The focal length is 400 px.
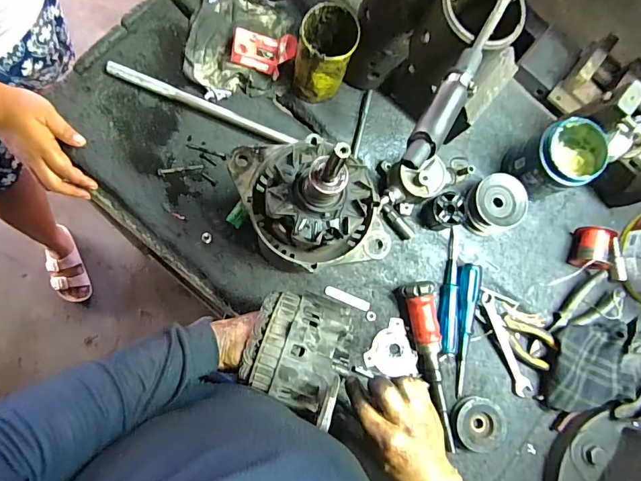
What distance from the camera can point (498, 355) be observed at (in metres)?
0.627

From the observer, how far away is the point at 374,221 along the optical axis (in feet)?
1.496

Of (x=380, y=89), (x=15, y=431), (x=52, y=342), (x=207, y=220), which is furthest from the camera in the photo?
(x=52, y=342)

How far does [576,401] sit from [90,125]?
801 millimetres

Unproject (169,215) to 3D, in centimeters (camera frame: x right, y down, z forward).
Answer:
(-21.9, -3.5, 56.5)

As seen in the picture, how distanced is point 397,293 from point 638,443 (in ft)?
1.265

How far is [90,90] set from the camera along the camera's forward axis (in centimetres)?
56.4

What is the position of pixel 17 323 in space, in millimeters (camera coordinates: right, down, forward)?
(-956, 263, 1160)

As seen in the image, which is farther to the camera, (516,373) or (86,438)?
(516,373)

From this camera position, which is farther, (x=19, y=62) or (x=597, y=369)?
(x=19, y=62)

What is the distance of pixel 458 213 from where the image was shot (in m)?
0.610

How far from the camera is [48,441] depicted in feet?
0.952

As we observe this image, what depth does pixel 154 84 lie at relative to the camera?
1.873ft

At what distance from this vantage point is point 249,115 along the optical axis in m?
0.607

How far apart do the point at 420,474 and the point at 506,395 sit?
0.270 m

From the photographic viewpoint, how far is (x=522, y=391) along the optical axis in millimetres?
624

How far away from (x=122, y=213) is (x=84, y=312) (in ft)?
2.802

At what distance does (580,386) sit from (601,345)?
0.068 meters

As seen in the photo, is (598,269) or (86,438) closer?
(86,438)

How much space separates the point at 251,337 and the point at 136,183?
0.301 m

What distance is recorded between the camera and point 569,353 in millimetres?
611

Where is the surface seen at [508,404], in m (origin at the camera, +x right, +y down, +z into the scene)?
(0.279, 0.249, 0.616)

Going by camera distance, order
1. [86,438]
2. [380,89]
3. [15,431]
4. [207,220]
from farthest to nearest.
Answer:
1. [380,89]
2. [207,220]
3. [86,438]
4. [15,431]
